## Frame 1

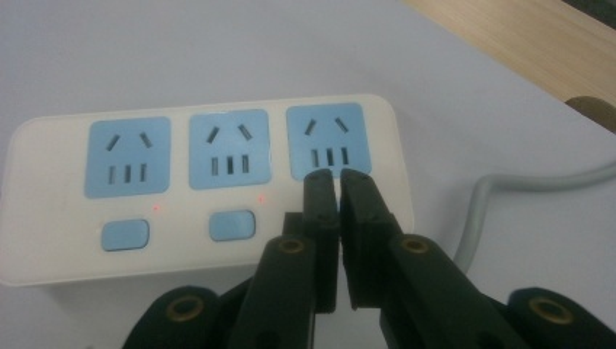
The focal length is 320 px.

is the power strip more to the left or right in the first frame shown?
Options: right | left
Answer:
left
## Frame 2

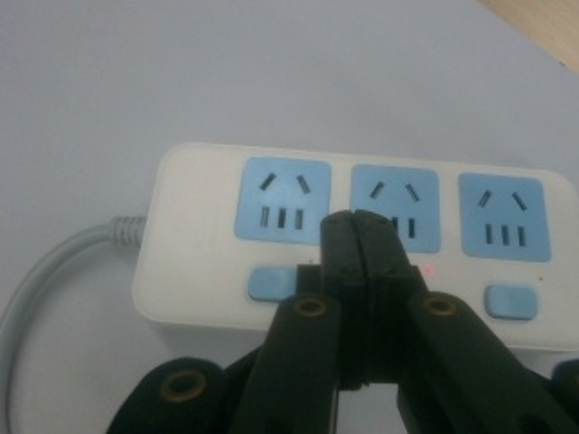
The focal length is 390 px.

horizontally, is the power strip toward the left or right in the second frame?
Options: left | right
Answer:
right
